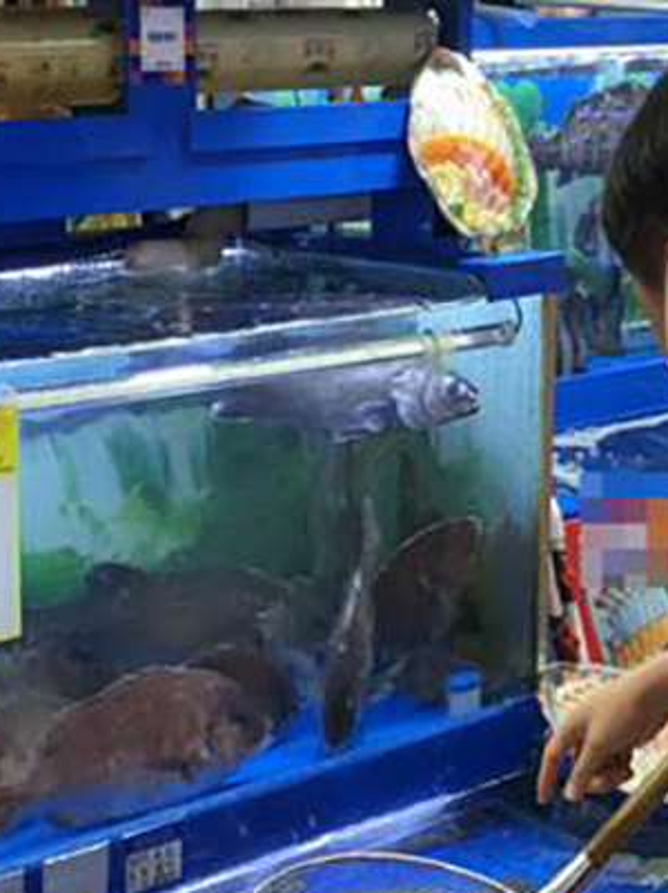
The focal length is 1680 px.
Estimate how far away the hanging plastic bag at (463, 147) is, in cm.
249.4
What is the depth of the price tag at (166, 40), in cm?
221.1
